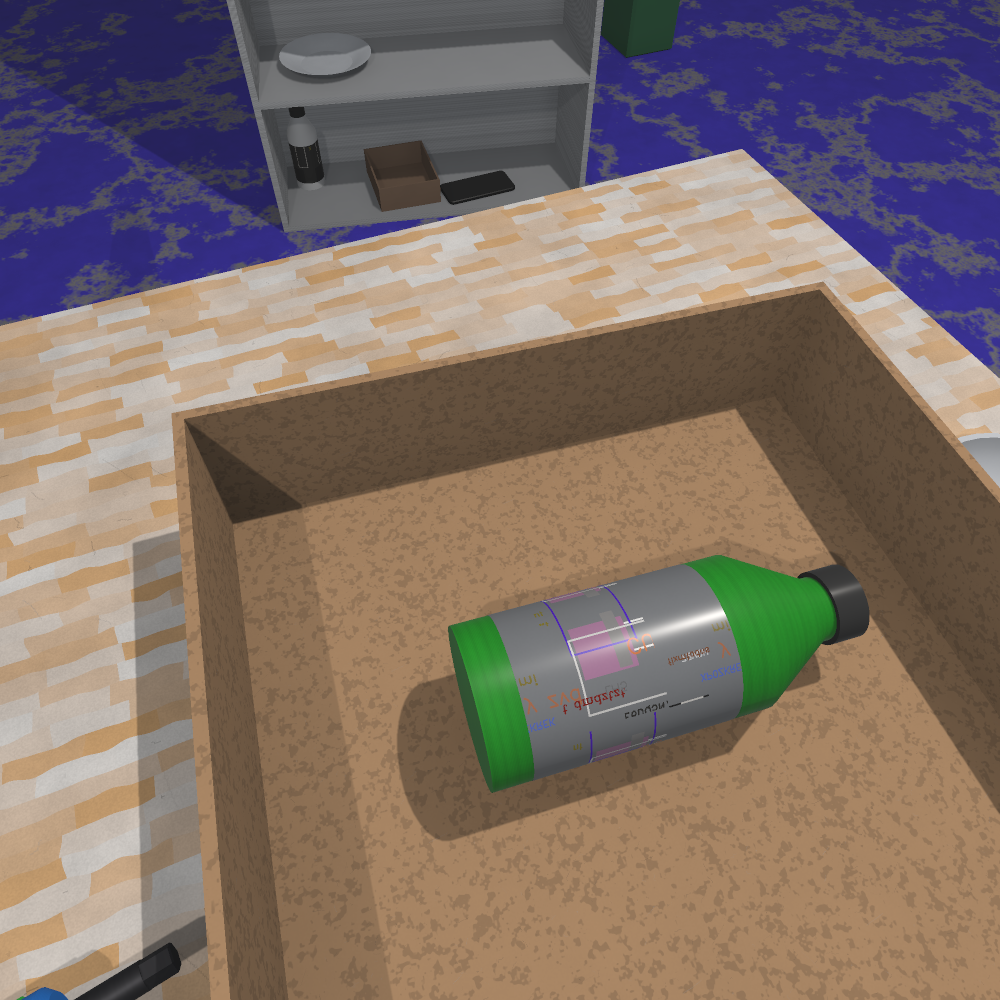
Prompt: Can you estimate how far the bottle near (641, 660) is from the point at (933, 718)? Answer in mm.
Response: 142 millimeters.

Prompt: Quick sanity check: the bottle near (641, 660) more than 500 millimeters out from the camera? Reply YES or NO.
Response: NO.

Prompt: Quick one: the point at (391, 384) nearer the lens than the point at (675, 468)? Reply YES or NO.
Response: YES.

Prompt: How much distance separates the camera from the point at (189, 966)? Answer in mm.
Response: 265 millimeters.

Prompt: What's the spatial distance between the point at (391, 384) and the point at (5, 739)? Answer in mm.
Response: 212 millimeters.

